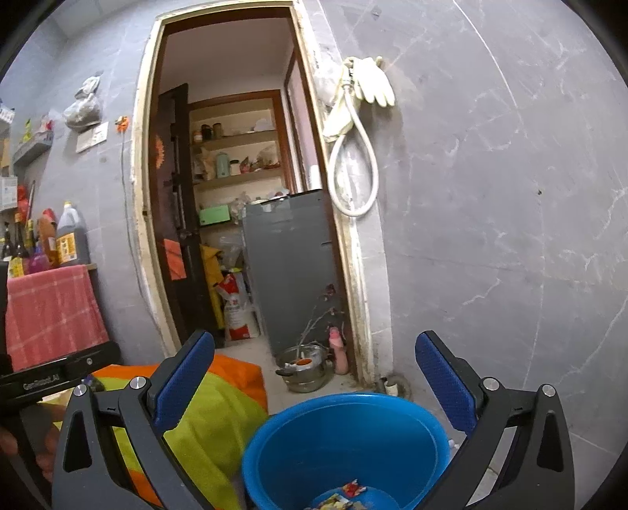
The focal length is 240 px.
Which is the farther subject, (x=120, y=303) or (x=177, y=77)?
(x=177, y=77)

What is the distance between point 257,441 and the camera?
26.4 cm

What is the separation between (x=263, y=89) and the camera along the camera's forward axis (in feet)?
5.899

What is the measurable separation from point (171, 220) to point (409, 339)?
5.008ft

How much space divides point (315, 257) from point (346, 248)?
0.363m

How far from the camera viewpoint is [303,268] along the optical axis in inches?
46.88

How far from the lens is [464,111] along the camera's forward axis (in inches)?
14.05

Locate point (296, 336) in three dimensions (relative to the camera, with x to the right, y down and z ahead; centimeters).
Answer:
(-8.0, 38.0, 118.7)

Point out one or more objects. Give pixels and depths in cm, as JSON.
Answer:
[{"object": "pink bottle", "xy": [339, 355], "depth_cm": 103.8}, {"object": "steel pot", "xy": [304, 372], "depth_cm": 94.6}]

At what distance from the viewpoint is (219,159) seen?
1.863 meters

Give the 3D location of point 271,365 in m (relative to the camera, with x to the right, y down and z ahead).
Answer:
(-0.222, 0.571, 1.240)

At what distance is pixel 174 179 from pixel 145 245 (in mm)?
951

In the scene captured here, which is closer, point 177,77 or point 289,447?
point 289,447

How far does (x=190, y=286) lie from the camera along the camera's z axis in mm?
1456

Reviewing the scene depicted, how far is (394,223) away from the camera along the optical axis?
2.458ft

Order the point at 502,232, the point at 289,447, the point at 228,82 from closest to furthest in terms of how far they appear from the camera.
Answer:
the point at 289,447, the point at 502,232, the point at 228,82

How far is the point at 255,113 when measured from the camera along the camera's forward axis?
6.374 ft

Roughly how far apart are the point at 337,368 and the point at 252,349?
0.655 meters
